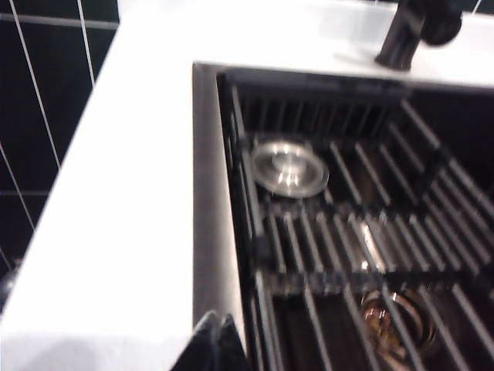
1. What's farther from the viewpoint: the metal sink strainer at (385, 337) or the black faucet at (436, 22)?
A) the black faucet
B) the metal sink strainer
A
